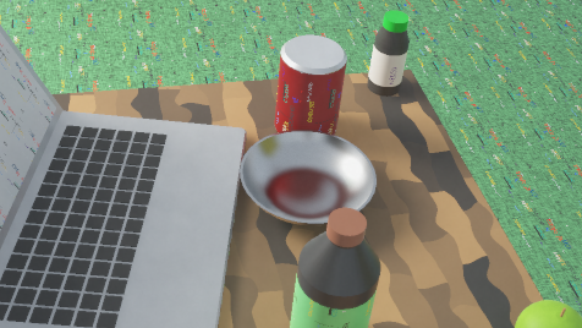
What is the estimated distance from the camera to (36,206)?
2.637 ft

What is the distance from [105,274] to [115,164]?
0.151m

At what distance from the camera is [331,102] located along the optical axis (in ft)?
2.909

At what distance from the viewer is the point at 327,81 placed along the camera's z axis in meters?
0.860

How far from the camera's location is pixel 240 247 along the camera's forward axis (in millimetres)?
801

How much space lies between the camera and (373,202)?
2.832 ft

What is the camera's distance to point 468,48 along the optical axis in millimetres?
2258

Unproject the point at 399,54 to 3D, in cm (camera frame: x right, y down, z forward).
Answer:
(13.3, -13.4, 96.7)

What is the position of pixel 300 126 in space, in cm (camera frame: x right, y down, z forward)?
(1.1, -4.2, 90.1)

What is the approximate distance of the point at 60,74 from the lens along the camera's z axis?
79.19 inches

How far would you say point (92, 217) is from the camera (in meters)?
0.799
